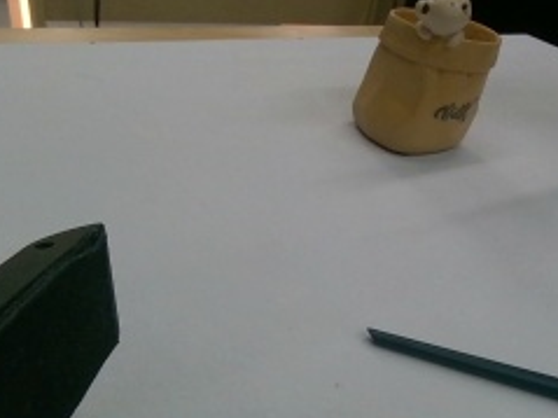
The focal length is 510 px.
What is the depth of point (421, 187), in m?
0.306
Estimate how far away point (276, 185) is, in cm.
27.8
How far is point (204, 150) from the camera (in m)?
0.294
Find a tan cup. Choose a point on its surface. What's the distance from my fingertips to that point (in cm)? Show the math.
Where the fingertips would meet: at (357, 242), depth ≈ 11.2 cm
Tan cup: at (426, 87), depth ≈ 30.7 cm
Ahead = object depth - fingertip depth = 30.7 - 11.2 = 19.5 cm
Right of the fingertips ≈ 5.9 cm
Down from the fingertips ≈ -9.1 cm
Straight-line distance = √(ahead² + right² + down²) = √(19.5² + 5.9² + (-9.1)²) = 22.3 cm
